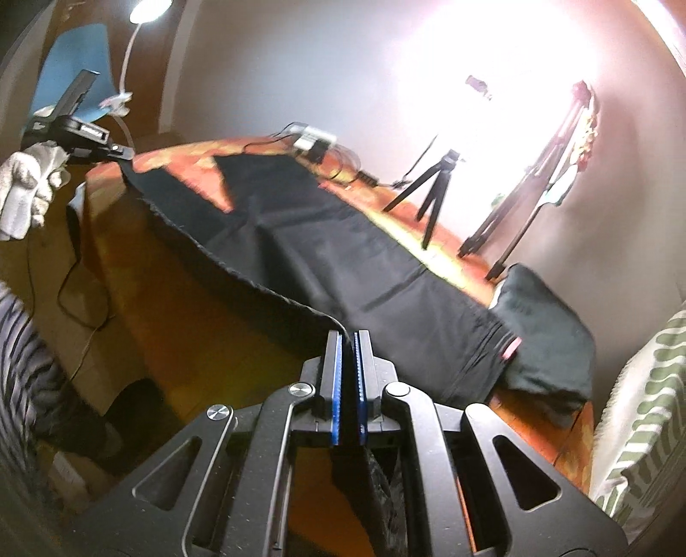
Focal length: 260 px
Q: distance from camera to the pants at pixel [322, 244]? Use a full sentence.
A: The estimated depth of the pants at pixel [322, 244] from the camera is 36.4 cm.
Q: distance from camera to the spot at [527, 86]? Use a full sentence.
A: The estimated depth of the spot at [527, 86] from the camera is 34.6 cm.
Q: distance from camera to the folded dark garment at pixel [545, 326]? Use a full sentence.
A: The estimated depth of the folded dark garment at pixel [545, 326] from the camera is 34.5 cm.
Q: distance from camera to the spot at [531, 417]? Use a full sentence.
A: The estimated depth of the spot at [531, 417] from the camera is 26.7 cm.
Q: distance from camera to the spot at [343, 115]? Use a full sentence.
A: The estimated depth of the spot at [343, 115] from the camera is 63.2 cm.
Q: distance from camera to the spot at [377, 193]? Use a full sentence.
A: The estimated depth of the spot at [377, 193] from the camera is 59.5 cm.
